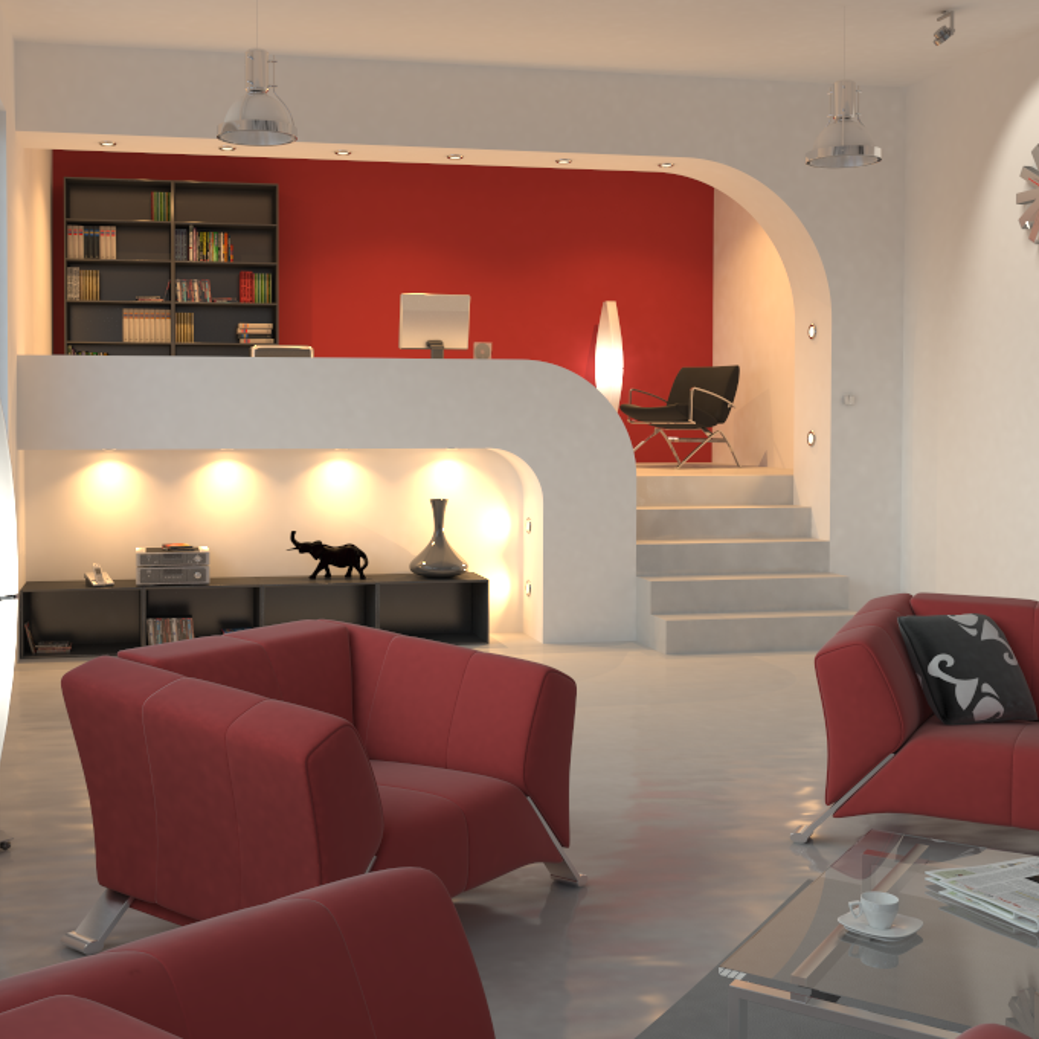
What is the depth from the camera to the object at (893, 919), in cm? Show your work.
Edge pixels: (839, 916), (916, 932)
True span across the view: about 16.8 cm
Span in the image = sqrt((916 - 839)^2 + (932 - 916)^2) = 79 px
Focal length: about 1350 px
Distance from the camera = focal length * true span / span in the image = 1350 * 16.8 / 79 = 287.1 cm
